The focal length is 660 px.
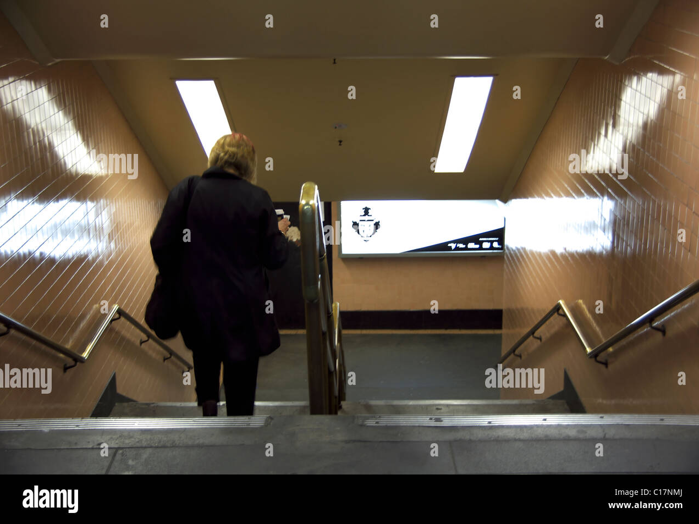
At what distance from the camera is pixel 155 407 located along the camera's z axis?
178 inches

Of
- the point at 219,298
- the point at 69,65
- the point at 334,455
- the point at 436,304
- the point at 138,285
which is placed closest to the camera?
the point at 334,455

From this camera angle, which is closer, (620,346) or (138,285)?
(620,346)

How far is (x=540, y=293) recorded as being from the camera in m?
5.71

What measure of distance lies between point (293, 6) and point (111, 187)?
6.96ft

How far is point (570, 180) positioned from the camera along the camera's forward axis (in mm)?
4790

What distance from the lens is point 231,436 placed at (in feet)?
6.98

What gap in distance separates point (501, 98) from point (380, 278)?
5056 mm

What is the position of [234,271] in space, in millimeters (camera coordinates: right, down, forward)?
(-462, 38, 2670)

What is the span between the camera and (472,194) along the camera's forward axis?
6.74m

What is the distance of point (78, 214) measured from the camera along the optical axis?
13.8ft

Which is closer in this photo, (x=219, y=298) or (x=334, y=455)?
(x=334, y=455)

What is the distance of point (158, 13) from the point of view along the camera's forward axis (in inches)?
144

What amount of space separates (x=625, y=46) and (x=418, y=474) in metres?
2.98

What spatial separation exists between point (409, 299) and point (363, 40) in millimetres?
6464

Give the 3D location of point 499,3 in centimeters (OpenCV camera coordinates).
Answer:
(82, -141, 362)

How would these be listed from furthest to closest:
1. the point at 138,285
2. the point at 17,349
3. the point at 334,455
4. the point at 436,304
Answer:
the point at 436,304, the point at 138,285, the point at 17,349, the point at 334,455

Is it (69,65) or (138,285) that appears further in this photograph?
(138,285)

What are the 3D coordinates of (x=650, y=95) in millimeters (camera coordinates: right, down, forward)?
(1561, -863, 3430)

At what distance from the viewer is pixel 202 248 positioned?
8.72ft

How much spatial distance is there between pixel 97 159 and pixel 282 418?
120 inches

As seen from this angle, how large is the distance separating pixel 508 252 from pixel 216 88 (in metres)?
3.75

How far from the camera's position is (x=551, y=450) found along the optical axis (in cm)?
197
